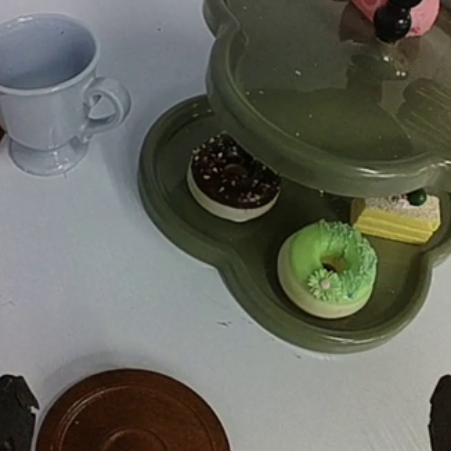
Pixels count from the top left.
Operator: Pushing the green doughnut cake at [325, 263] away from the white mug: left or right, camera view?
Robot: right
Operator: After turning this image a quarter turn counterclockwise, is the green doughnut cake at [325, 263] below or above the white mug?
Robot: above
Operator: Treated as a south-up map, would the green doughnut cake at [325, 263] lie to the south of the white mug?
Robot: no
